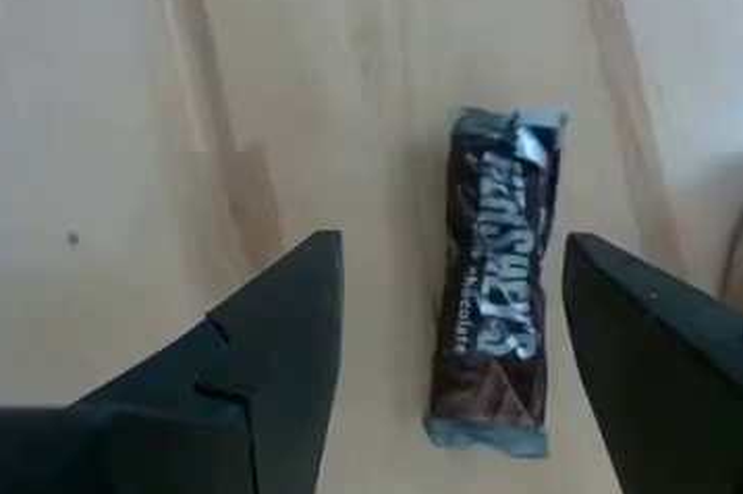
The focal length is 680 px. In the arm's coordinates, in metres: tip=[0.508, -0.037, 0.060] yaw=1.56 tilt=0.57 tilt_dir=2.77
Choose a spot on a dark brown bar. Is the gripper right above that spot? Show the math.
Dark brown bar: at (501, 279)
Going straight down, the gripper lands at: (394, 270)
Offset right in the image ≈ 0.023 m
Offset up in the image ≈ -0.002 m
Image right, in the arm's axes = (cos(yaw), sin(yaw)) = (cos(1.56), sin(1.56)) = (0.011, 1.000)
Image up, in the arm's axes = (-sin(yaw), cos(yaw)) = (-1.000, 0.011)
Move = offset right * image right + offset up * image up = 0.023 * (0.011, 1.000) + (-0.002) * (-1.000, 0.011) = (0.002, 0.023) m
Goal = tip + move = (0.508, -0.037) + (0.002, 0.023) = (0.510, -0.014) m
Length of the move = sqrt(0.002^2 + 0.023^2) = 0.023 m
Lined up (within 0.02 m)? 0.023 >= 0.02, so no
